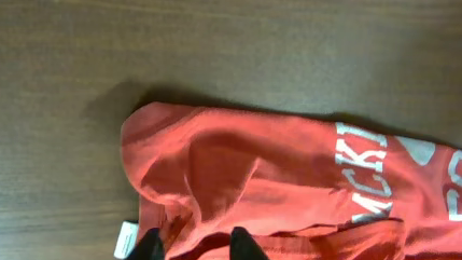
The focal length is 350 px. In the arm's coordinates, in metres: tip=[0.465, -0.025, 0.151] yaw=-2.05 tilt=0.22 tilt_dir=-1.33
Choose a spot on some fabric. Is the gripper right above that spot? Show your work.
Fabric: pixel (385, 217)
Going straight down, the gripper lands at: (162, 105)
Error right in the image ~ 0.179 m
Error up in the image ~ -0.099 m
Image right, in the arm's axes = (cos(yaw), sin(yaw)) = (cos(-2.05), sin(-2.05)) = (-0.461, -0.887)
Image up, in the arm's axes = (-sin(yaw), cos(yaw)) = (0.887, -0.461)
Move = error right * image right + error up * image up = 0.179 * (-0.461, -0.887) + (-0.099) * (0.887, -0.461) = (-0.170, -0.113) m
New position = tip + move = (0.465, -0.025) + (-0.170, -0.113) = (0.295, -0.138) m
Distance to move = sqrt((-0.170)**2 + (-0.113)**2) = 0.204 m
Lined up (within 0.02 m)? 0.204 >= 0.02, so no
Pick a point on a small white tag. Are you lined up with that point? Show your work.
Small white tag: pixel (128, 229)
Going straight down, the gripper lands at: (162, 105)
Error right in the image ~ -0.028 m
Error up in the image ~ -0.102 m
Image right, in the arm's axes = (cos(yaw), sin(yaw)) = (cos(-2.05), sin(-2.05)) = (-0.461, -0.887)
Image up, in the arm's axes = (-sin(yaw), cos(yaw)) = (0.887, -0.461)
Move = error right * image right + error up * image up = -0.028 * (-0.461, -0.887) + (-0.102) * (0.887, -0.461) = (-0.078, 0.072) m
New position = tip + move = (0.465, -0.025) + (-0.078, 0.072) = (0.387, 0.047) m
Distance to move = sqrt((-0.078)**2 + 0.072**2) = 0.106 m
Lined up (within 0.02 m)? 0.106 >= 0.02, so no
